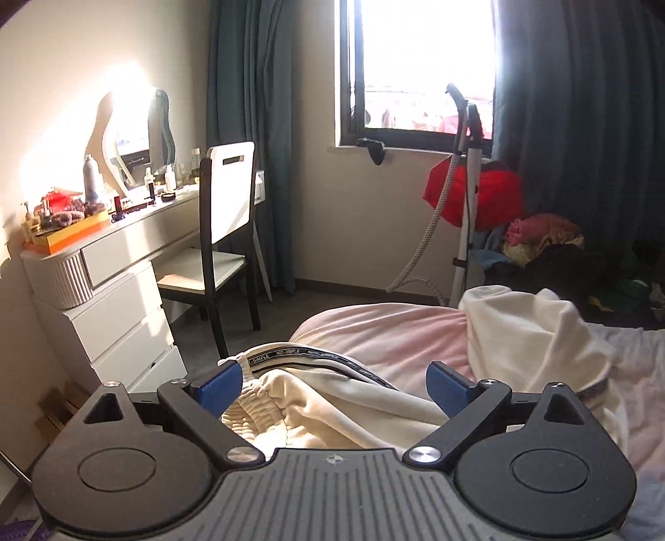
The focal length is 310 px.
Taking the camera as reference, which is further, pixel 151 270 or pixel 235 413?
pixel 151 270

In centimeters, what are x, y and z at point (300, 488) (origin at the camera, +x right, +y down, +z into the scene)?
(-0.7, 3.8, 5.0)

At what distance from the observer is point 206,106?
143.3 centimetres

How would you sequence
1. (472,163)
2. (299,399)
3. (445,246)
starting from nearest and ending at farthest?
1. (299,399)
2. (472,163)
3. (445,246)

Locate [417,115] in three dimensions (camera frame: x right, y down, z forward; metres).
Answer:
(0.435, -0.936, 1.426)

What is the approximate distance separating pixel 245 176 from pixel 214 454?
49.17 inches

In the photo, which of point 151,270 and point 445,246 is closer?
point 151,270

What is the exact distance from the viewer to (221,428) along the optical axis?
71 mm

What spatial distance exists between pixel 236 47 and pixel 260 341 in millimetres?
1591

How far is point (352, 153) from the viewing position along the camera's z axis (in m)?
1.495

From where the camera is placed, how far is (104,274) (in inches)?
27.99

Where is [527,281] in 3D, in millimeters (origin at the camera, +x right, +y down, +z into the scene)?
(707, -31, 986)

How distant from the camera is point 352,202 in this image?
160.4 cm

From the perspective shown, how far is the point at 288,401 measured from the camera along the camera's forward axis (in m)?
0.348

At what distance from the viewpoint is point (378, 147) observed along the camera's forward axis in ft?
4.678

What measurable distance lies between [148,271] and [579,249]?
1509 millimetres

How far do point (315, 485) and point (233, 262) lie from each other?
1374mm

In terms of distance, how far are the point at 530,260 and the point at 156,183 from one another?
1.612 metres

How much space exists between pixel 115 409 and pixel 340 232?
1.664m

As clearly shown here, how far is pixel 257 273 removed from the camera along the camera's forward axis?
1.700 metres

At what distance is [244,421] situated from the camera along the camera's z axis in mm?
352

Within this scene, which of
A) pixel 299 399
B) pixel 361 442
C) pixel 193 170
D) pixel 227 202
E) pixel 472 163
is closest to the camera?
pixel 361 442

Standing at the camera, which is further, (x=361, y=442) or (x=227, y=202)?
(x=227, y=202)
